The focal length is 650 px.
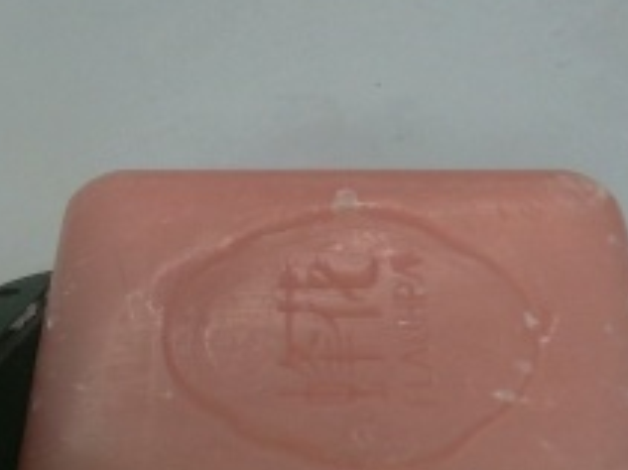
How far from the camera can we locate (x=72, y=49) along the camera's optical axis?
0.489ft

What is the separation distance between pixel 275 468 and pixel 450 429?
0.018 metres

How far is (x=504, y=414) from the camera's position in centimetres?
6.6

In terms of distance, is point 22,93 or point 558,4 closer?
point 22,93

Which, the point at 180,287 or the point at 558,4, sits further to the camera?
the point at 558,4

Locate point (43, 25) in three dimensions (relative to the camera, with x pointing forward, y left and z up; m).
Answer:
(0.152, 0.065, 0.050)

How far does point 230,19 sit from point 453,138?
61 mm

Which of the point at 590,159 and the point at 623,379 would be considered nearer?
the point at 623,379

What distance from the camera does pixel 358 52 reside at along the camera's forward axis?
15.6 cm

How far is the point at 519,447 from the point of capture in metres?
0.065

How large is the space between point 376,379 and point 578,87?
0.380 feet

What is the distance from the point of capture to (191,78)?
148mm

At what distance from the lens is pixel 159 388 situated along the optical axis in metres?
0.064

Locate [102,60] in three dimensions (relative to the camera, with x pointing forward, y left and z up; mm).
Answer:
(148, 49, 40)

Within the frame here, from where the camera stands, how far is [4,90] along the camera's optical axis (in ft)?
0.464

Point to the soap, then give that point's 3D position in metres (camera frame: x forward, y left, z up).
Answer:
(352, 388), at (0.065, -0.004, -0.016)

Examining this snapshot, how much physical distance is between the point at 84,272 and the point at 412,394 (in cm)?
3.8

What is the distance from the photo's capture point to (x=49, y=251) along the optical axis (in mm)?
122
